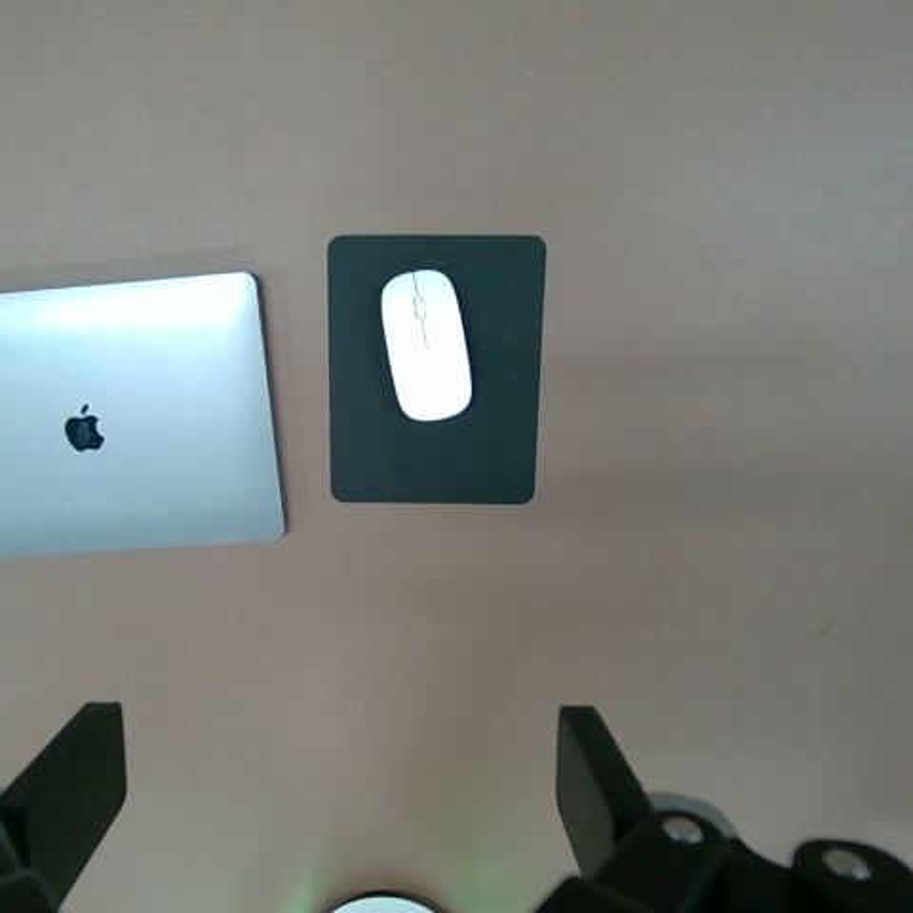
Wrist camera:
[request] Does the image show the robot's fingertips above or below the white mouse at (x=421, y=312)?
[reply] below
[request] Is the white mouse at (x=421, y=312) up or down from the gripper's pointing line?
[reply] up
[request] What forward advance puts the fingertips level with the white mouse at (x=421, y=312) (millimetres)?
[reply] ~387 mm
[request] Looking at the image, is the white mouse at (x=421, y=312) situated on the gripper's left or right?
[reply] right
